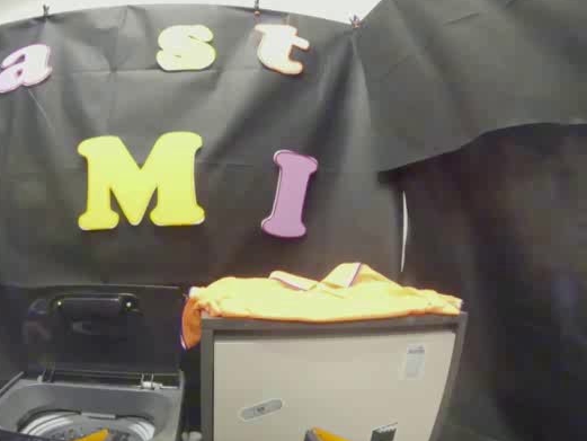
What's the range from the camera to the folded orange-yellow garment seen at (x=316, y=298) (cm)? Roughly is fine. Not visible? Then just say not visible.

~51 cm

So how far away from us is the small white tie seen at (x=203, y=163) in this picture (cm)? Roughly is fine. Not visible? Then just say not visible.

not visible

